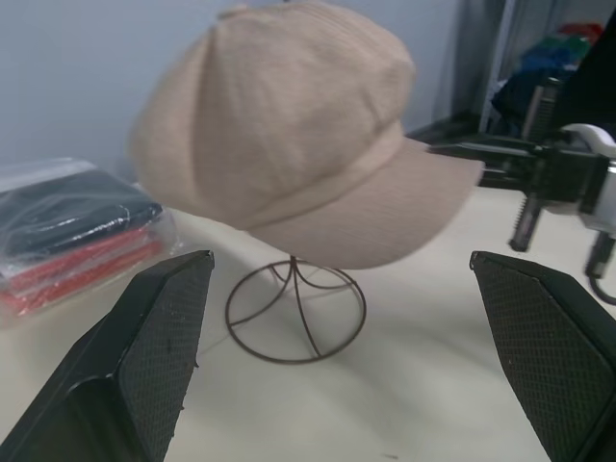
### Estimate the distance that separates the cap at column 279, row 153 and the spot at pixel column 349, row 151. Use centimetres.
~4.3 cm

